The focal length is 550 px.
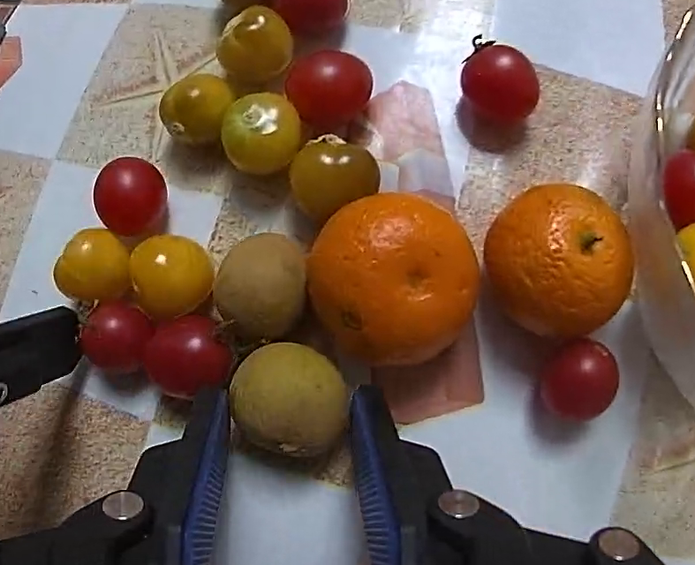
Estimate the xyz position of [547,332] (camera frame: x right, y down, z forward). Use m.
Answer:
(0.047, 0.012, 0.121)

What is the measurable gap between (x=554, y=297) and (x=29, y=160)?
0.552ft

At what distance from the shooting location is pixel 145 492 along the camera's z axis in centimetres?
7.9

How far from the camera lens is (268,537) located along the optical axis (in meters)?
0.13

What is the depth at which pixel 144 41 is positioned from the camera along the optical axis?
168mm

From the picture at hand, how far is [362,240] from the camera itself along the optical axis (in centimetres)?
11.5

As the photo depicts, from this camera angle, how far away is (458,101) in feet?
0.50

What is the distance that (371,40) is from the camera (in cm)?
16.0

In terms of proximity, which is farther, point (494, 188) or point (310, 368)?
point (494, 188)

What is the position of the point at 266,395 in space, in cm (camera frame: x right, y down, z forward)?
(-1.7, 2.4, 11.5)

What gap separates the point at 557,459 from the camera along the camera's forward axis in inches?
5.15

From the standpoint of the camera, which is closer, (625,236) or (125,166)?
(625,236)

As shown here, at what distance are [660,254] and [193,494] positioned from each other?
0.10 metres

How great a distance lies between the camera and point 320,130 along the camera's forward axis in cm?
14.6

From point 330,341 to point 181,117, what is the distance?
7.4cm

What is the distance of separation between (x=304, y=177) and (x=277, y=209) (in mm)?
20

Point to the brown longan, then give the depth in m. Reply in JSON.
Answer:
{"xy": [290, 399], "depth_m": 0.114}
